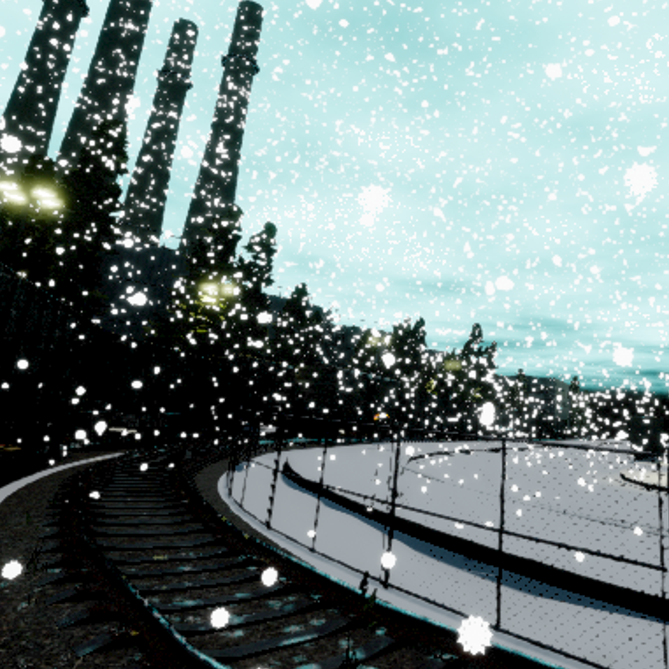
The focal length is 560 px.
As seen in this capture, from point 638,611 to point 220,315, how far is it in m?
37.7

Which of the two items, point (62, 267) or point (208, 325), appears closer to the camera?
point (62, 267)

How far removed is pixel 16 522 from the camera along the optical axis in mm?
10916

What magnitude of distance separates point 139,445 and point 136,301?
25473mm

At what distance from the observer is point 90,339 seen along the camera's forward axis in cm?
2098

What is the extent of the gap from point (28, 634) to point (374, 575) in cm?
442

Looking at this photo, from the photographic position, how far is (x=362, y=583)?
382cm

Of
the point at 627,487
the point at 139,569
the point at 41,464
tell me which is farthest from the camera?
the point at 627,487

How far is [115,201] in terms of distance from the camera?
38.5 m

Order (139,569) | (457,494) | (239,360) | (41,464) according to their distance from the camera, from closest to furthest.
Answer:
(139,569), (457,494), (41,464), (239,360)

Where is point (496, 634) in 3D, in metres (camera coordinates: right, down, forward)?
(1.88, 3.33, 6.67)

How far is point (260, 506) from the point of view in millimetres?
14279

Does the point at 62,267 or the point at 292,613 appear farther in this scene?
the point at 62,267

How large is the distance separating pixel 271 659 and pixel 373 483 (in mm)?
13225

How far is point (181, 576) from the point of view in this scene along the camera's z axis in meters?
8.07

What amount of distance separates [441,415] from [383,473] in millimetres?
35691

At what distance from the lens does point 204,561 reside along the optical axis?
29.0 feet

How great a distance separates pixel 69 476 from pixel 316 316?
44.0 meters

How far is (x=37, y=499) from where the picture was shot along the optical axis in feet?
42.7

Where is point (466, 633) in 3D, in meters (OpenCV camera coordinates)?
(0.46, 0.99, 2.01)

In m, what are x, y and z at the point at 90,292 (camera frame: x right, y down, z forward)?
(-16.10, -3.25, 41.30)

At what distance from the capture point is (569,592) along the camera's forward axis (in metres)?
9.54

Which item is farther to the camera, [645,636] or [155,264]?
[155,264]
